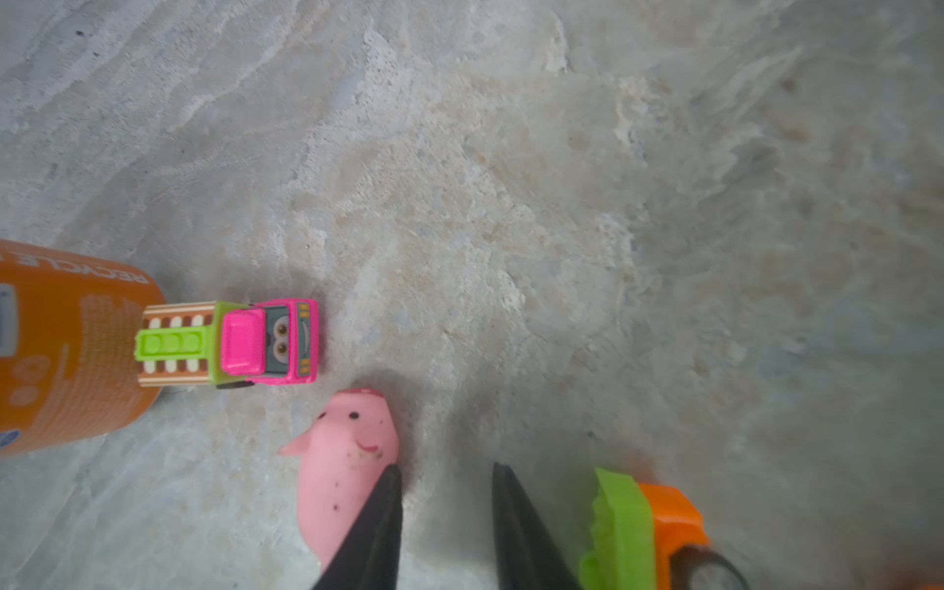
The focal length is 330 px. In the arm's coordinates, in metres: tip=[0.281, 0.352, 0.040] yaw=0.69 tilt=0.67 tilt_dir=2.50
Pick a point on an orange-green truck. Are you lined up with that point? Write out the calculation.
Orange-green truck: at (643, 531)
Spot straight below the gripper: (455, 457)
Gap right in the picture ≈ 0.051 m
Gap up in the picture ≈ -0.009 m
Picture right, in the arm's axes = (cos(yaw), sin(yaw)) = (cos(0.69), sin(0.69)) = (0.771, 0.637)
Picture up, in the arm's axes = (-sin(yaw), cos(yaw)) = (-0.637, 0.771)
Move = gap right · picture right + gap up · picture up = 0.051 · (0.771, 0.637) + (-0.009) · (-0.637, 0.771) = (0.045, 0.026) m
New position = tip + move = (0.281, 0.352) + (0.045, 0.026) = (0.326, 0.378) m
Length of the move = √(0.045² + 0.026²) = 0.052 m
Lined up (within 0.02 m)? 0.052 ≥ 0.02, so no
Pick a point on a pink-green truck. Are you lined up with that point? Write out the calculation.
Pink-green truck: at (230, 342)
Spot straight below the gripper: (455, 457)
Gap right in the picture ≈ -0.069 m
Gap up in the picture ≈ 0.037 m
Picture right, in the arm's axes = (cos(yaw), sin(yaw)) = (cos(0.69), sin(0.69)) = (0.771, 0.637)
Picture up, in the arm's axes = (-sin(yaw), cos(yaw)) = (-0.637, 0.771)
Move = gap right · picture right + gap up · picture up = -0.069 · (0.771, 0.637) + 0.037 · (-0.637, 0.771) = (-0.077, -0.015) m
New position = tip + move = (0.281, 0.352) + (-0.077, -0.015) = (0.204, 0.337) m
Length of the move = √((-0.077)² + (-0.015)²) = 0.078 m
Lined up (within 0.02 m)? 0.078 ≥ 0.02, so no
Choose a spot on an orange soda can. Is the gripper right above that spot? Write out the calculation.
Orange soda can: at (67, 347)
Spot straight below the gripper: (455, 457)
Gap right in the picture ≈ -0.116 m
Gap up in the picture ≈ 0.036 m
Picture right, in the arm's axes = (cos(yaw), sin(yaw)) = (cos(0.69), sin(0.69)) = (0.771, 0.637)
Picture up, in the arm's axes = (-sin(yaw), cos(yaw)) = (-0.637, 0.771)
Move = gap right · picture right + gap up · picture up = -0.116 · (0.771, 0.637) + 0.036 · (-0.637, 0.771) = (-0.112, -0.046) m
New position = tip + move = (0.281, 0.352) + (-0.112, -0.046) = (0.169, 0.306) m
Length of the move = √((-0.112)² + (-0.046)²) = 0.121 m
Lined up (within 0.02 m)? 0.121 ≥ 0.02, so no
